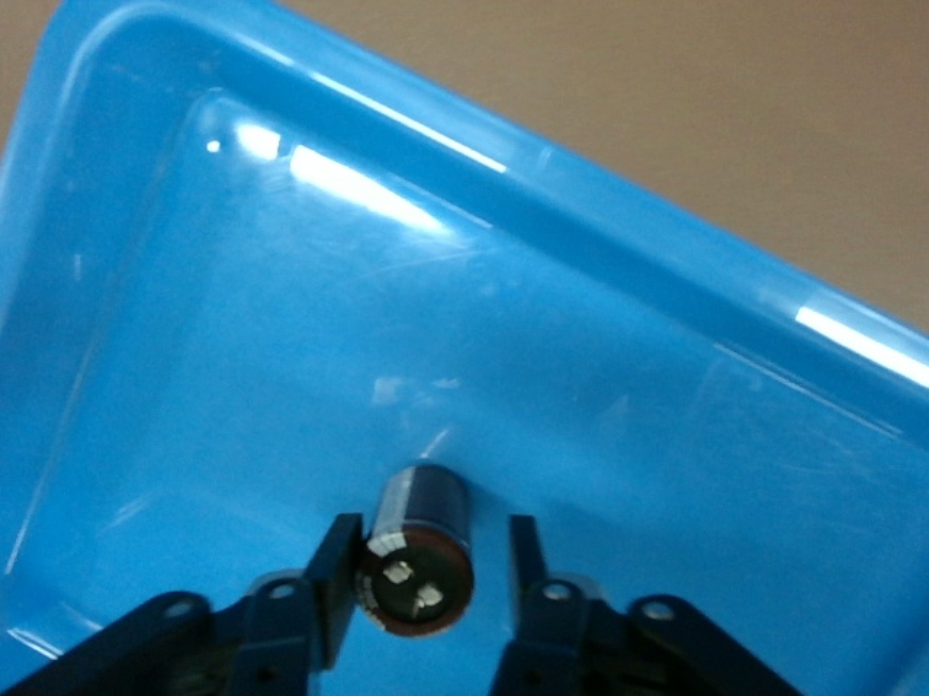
Is the capacitor seen at [420, 558] less than 6.2 cm away from the gripper tips or not? Write 1 for yes and 0 for no.

1

